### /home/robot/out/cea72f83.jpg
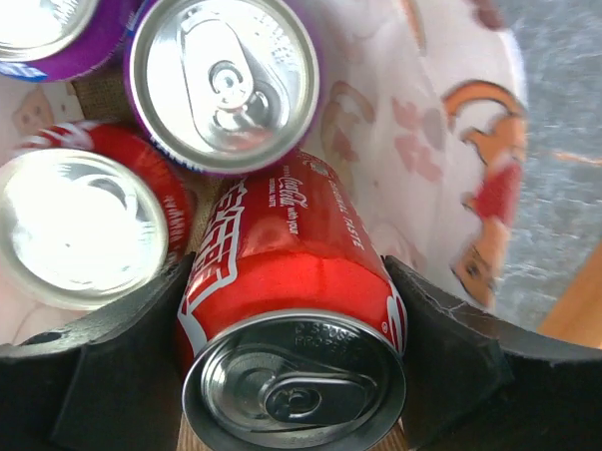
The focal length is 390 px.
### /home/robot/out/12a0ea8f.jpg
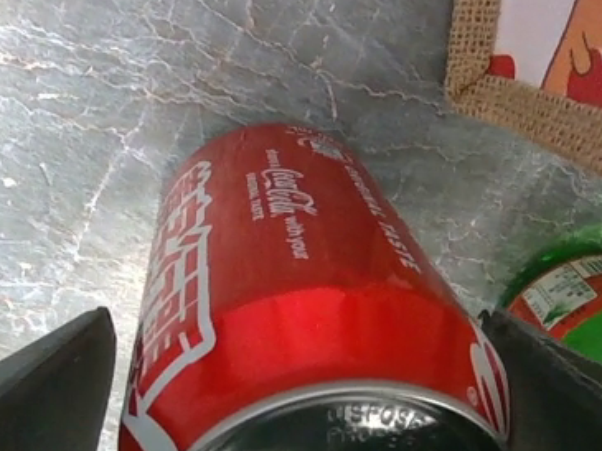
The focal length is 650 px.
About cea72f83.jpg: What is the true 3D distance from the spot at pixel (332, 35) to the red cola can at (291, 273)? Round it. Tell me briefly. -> Around 11 centimeters, point to point.
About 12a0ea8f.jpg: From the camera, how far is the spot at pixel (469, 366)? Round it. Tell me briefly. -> Depth: 9 centimeters.
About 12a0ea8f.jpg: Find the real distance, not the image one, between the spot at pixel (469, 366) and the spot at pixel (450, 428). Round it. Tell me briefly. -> Close to 1 centimeter.
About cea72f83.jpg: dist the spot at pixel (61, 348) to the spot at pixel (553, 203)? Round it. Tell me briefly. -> Estimated: 31 centimeters.
